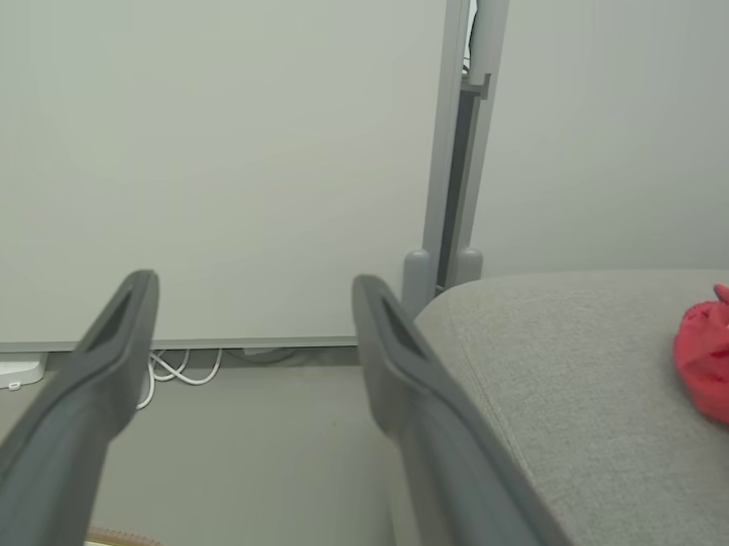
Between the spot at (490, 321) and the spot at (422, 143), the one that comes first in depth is the spot at (490, 321).
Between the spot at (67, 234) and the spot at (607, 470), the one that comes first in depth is the spot at (607, 470).
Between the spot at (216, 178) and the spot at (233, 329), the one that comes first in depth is the spot at (216, 178).
